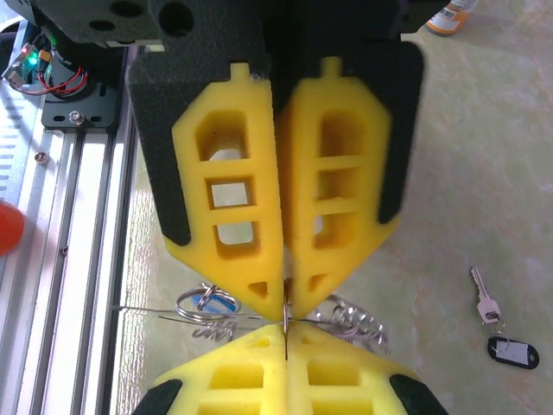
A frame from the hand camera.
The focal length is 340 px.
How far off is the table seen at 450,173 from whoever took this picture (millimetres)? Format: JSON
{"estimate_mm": 364}
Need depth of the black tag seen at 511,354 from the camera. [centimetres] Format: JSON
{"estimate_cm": 30.5}
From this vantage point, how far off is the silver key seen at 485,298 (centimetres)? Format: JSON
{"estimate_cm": 32.0}
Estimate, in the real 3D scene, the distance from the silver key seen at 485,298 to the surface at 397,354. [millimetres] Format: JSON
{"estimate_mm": 104}
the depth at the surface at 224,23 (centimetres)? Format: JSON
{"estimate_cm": 6.2}
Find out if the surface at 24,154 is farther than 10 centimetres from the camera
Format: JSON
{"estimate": true}
